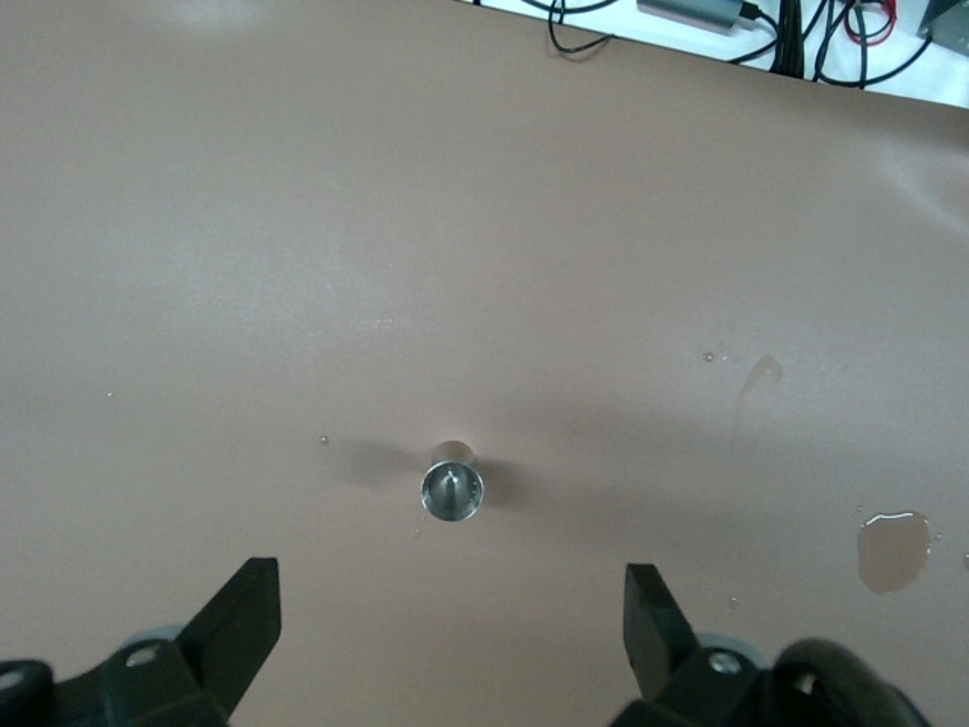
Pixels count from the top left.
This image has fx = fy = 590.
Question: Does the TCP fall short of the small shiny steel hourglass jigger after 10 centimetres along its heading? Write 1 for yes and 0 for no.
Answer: 1

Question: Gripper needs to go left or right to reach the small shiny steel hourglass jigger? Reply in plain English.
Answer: My answer: left.

